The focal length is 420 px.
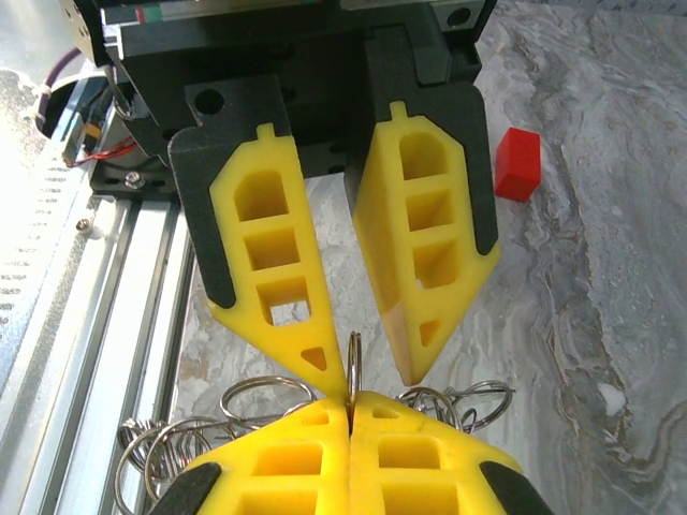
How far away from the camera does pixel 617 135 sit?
43.6 centimetres

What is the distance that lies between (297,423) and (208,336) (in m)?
0.22

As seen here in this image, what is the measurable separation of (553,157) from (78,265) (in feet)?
1.38

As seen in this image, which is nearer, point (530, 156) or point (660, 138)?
point (530, 156)

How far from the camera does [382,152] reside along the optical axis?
94 millimetres

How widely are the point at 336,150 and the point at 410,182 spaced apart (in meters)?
0.05

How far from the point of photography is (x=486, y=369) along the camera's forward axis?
0.939 feet

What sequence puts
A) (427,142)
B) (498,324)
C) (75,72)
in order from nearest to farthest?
(427,142) < (498,324) < (75,72)

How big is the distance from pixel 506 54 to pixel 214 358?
1.537ft

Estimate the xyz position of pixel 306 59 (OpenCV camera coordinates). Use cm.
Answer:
(-0.9, -4.7, 9.9)

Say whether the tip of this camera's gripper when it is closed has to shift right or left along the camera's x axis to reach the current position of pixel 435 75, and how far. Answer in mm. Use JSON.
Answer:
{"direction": "right", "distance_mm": 20}

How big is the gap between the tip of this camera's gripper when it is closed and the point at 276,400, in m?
0.18

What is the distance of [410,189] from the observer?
0.313 ft

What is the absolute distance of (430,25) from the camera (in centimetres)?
9.7

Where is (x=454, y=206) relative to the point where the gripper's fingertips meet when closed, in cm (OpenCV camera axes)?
(2.4, -4.7, 0.4)

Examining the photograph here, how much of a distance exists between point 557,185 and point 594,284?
10.5cm

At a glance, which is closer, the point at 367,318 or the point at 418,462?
the point at 418,462

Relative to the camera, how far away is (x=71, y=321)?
0.27 m

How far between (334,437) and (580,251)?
1.127ft

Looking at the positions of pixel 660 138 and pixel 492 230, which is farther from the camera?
pixel 660 138

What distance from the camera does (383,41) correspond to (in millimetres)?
95

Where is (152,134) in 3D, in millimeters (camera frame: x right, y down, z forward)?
(-54, -35, 117)

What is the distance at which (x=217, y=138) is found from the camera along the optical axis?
90 millimetres

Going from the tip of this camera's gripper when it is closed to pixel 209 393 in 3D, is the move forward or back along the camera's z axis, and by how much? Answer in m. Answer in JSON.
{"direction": "forward", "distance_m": 0.165}

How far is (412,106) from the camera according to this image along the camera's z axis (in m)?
0.10

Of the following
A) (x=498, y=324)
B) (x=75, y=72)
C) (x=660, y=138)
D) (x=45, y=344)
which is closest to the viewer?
(x=45, y=344)

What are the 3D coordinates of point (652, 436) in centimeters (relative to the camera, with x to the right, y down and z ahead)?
(20.3, 11.8, 27.5)
